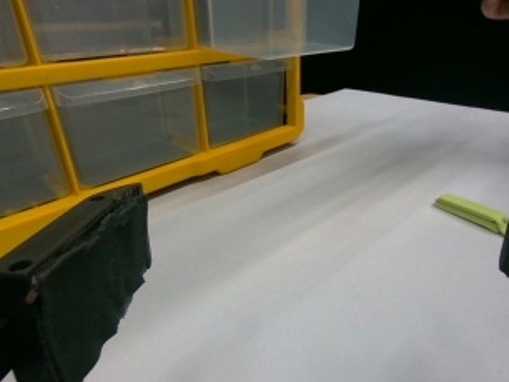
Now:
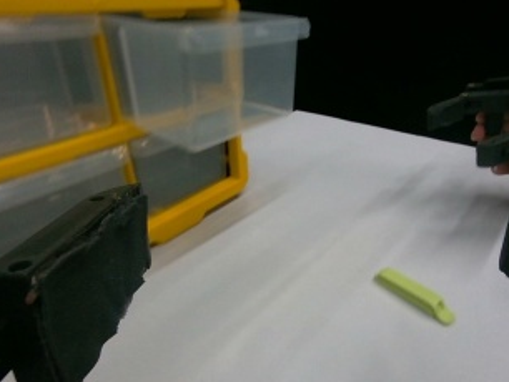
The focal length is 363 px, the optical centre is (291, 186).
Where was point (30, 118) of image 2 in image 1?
[122, 27]
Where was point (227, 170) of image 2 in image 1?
[283, 118]
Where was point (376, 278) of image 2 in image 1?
[436, 202]
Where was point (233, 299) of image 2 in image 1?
[292, 214]
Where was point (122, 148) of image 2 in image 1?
[194, 71]
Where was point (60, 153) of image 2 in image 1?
[144, 63]
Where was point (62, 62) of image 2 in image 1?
out of view
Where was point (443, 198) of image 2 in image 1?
[503, 151]
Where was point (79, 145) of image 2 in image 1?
[159, 59]
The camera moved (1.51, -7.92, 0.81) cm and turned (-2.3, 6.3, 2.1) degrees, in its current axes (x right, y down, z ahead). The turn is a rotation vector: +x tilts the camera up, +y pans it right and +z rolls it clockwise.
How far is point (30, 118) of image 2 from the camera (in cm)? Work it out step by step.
In image 1: (122, 27)
Lens distortion: small
With the camera's turn undone = (122, 27) rotated by (2.3, -6.3, -2.1) degrees = (60, 6)
Parallax in y = 6 - 118 = -112 px
Pixels from centre = 6 - 186 = -180 px
Depth = (focal length × move down - pixels from centre × move ahead) / parallax = (363 × (-7.92) - (-180) × 0.81) / (-112) = (-2874.96 - (-145.8)) / (-112) = -2729.16 / (-112) = 24.4 cm
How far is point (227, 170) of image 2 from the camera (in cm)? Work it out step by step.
In image 1: (283, 118)
Lens distortion: small
With the camera's turn undone = (283, 118) rotated by (2.3, -6.3, -2.1) degrees = (240, 103)
Parallax in y = 103 - 170 = -67 px
Pixels from centre = 103 - 186 = -83 px
Depth = (focal length × move down - pixels from centre × move ahead) / parallax = (363 × (-7.92) - (-83) × 0.81) / (-67) = (-2874.96 - (-67.23)) / (-67) = -2807.73 / (-67) = 41.9 cm
